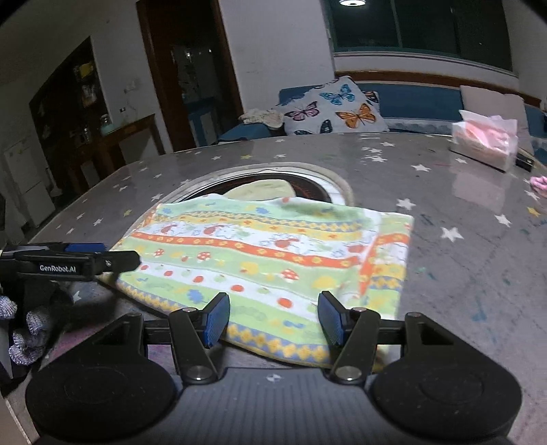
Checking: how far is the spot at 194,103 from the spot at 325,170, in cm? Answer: 327.0 cm
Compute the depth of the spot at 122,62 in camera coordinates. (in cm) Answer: 183.7 cm
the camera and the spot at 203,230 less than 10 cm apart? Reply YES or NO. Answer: NO
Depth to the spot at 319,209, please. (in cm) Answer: 24.5 cm
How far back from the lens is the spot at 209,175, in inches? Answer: 17.5 in
